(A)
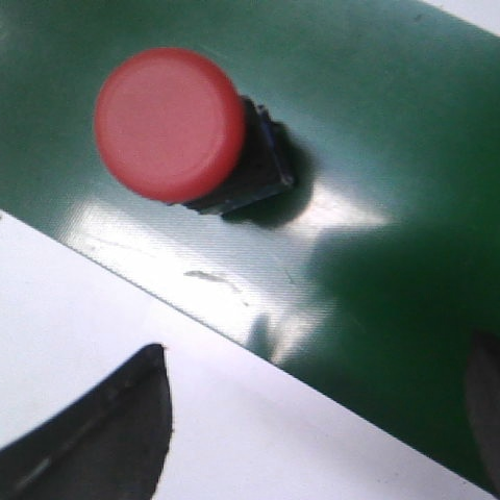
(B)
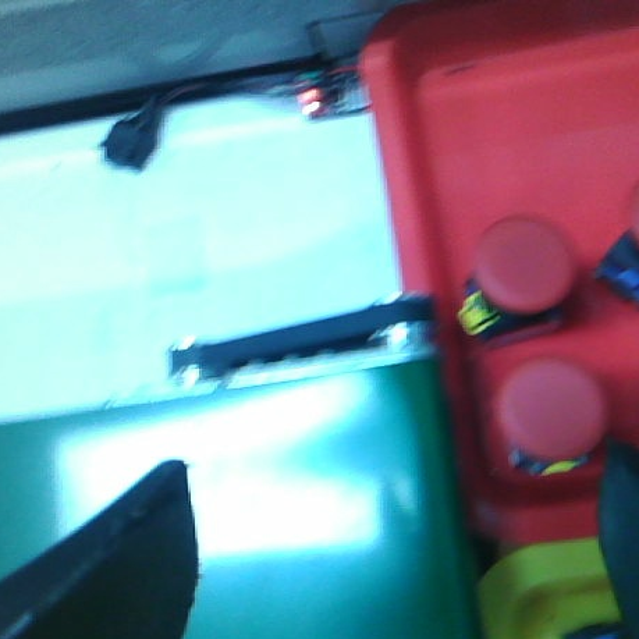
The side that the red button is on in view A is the left.
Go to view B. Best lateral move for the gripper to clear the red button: left.
